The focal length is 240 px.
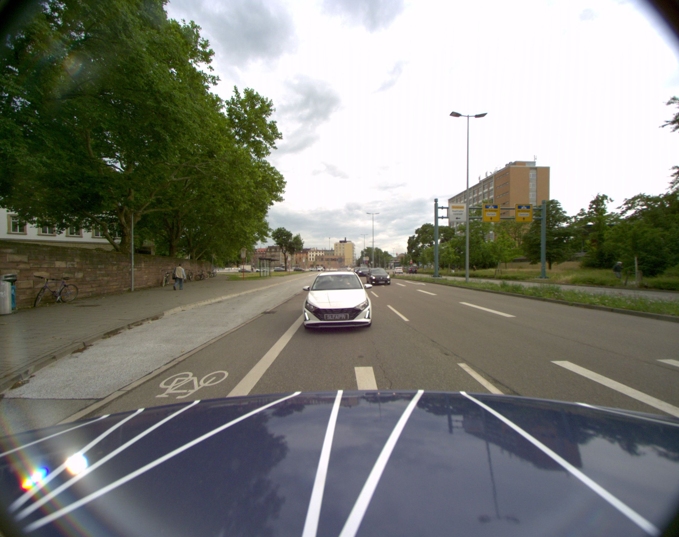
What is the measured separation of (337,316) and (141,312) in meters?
7.63

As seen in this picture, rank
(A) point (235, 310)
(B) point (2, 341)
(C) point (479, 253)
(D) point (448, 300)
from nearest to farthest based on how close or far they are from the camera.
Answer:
(B) point (2, 341) → (A) point (235, 310) → (D) point (448, 300) → (C) point (479, 253)

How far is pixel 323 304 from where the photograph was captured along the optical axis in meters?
5.82

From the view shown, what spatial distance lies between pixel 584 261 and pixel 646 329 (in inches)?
1751

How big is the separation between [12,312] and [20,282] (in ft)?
5.50

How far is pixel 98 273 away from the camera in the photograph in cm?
1138

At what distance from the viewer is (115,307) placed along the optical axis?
9197 millimetres

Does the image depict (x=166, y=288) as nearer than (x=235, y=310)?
No

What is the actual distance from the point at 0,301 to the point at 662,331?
17.0m

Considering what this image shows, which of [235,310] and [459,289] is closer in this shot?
[235,310]

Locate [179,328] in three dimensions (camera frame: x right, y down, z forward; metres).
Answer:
(-4.74, 1.69, 6.99)

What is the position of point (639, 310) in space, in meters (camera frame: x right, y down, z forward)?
(8.08, 1.06, 6.44)

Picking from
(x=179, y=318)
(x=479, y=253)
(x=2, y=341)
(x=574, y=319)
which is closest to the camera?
(x=2, y=341)

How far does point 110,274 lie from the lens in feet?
39.9

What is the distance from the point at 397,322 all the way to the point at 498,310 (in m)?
4.11

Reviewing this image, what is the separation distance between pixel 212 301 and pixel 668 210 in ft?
149

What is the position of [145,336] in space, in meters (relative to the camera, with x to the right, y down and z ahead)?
(-5.11, 1.69, 6.24)

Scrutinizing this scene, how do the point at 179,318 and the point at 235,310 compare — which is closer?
the point at 179,318

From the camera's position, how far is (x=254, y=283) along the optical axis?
2303 centimetres

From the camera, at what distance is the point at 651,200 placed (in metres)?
26.6

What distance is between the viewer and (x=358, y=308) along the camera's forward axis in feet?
18.5

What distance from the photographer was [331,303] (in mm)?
5821

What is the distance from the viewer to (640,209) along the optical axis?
26101 millimetres
